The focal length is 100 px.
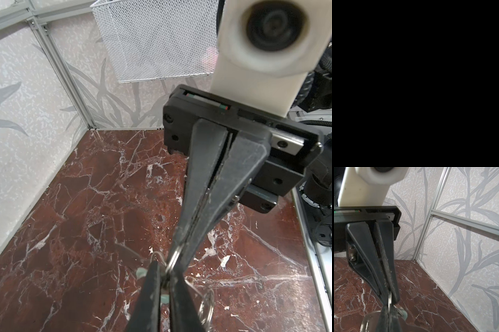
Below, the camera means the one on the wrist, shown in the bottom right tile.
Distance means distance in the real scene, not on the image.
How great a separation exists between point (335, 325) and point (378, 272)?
378mm

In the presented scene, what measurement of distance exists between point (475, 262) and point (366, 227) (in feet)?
2.040

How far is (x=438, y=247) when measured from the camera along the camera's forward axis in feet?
2.614

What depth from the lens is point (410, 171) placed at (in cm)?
66.9

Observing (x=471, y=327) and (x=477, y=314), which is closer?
(x=471, y=327)

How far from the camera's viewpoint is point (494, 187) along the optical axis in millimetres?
584

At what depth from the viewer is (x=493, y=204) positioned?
58.1 cm

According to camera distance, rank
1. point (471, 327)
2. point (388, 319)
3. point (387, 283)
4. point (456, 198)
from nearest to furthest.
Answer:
point (388, 319)
point (387, 283)
point (471, 327)
point (456, 198)

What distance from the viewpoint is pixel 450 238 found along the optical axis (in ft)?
2.412

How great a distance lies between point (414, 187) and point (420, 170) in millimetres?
92

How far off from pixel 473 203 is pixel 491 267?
1.014 feet

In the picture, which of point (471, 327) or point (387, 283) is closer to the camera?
point (387, 283)

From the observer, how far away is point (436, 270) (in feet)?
2.638

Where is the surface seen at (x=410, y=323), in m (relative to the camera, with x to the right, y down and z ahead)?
(-0.025, 0.277, 0.425)

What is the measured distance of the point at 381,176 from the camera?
2.69 inches

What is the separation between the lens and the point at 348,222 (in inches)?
3.40

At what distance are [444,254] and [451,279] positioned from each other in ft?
0.491

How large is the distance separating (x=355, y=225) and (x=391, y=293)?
0.228ft

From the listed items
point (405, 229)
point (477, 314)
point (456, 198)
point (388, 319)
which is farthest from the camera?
point (405, 229)

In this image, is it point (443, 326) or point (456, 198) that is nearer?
point (443, 326)

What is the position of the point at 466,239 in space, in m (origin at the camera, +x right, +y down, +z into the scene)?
(0.254, -0.050, 0.658)

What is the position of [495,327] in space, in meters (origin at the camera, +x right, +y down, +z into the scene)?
(0.311, 0.302, 0.538)

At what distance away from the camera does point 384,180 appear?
7.1 centimetres
